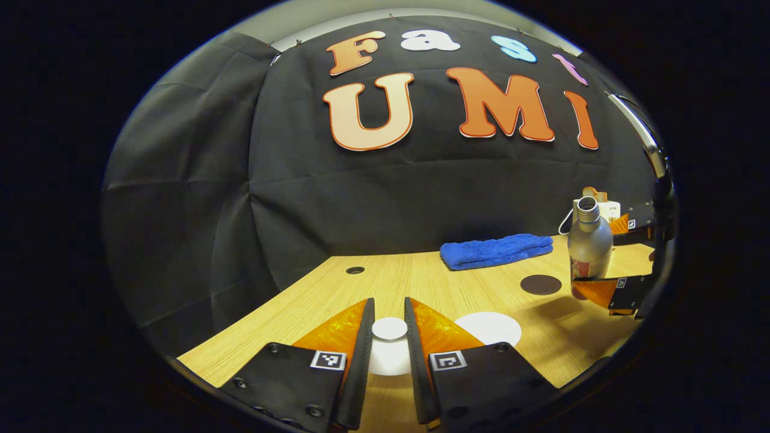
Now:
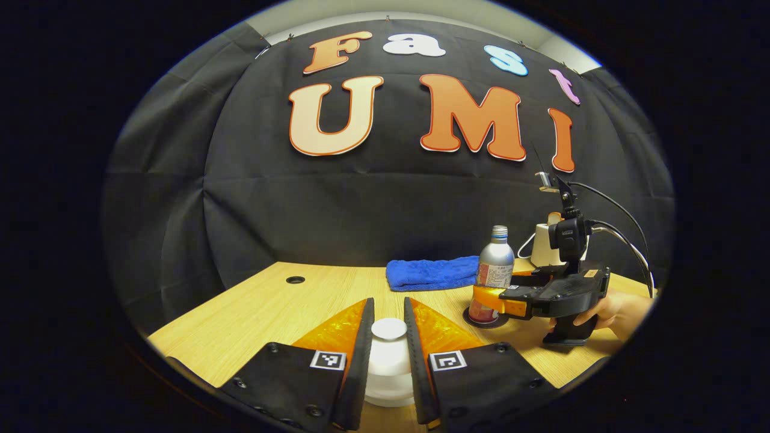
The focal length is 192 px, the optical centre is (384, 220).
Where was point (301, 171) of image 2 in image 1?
[348, 167]
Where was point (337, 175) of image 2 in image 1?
[386, 167]
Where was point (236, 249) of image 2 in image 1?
[289, 247]
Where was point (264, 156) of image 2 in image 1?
[310, 155]
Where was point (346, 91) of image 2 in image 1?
[379, 88]
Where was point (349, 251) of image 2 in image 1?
[404, 239]
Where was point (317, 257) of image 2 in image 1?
[373, 247]
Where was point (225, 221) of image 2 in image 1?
[276, 221]
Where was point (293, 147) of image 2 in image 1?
[338, 144]
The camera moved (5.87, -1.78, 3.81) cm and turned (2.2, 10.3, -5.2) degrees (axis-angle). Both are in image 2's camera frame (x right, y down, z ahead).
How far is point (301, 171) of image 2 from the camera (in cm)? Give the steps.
Match in image 1: (348, 167)
Lens distortion: too large to triangulate
Depth ≈ 54.7 cm
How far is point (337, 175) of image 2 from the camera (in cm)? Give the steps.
Match in image 1: (386, 167)
Lens distortion: too large to triangulate
Depth ≈ 55.2 cm
